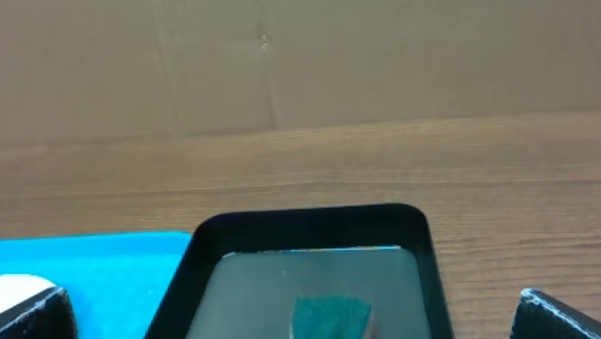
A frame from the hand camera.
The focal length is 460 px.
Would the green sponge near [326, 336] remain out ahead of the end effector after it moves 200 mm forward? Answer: No.
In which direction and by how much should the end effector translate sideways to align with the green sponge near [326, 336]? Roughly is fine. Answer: Right: 2 cm.
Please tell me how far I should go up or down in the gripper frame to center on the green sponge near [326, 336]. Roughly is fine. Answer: Down: 15 cm.
